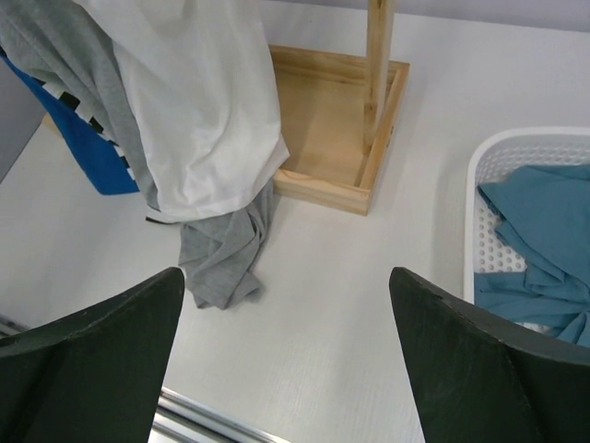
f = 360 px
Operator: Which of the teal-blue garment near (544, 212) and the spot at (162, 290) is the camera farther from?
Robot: The teal-blue garment near (544, 212).
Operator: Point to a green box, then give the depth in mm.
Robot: I'd need a view that shows the green box, and this one doesn't.
